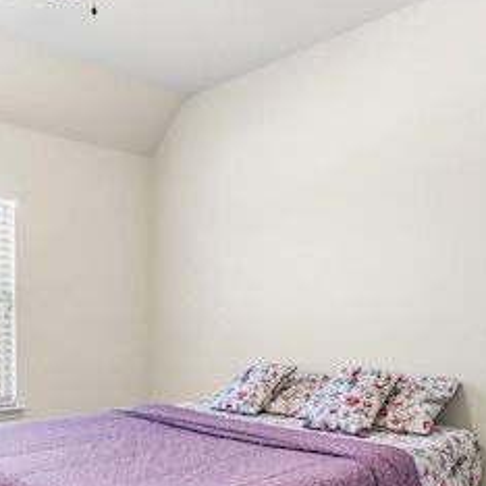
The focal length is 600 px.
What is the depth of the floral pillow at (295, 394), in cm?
335.4
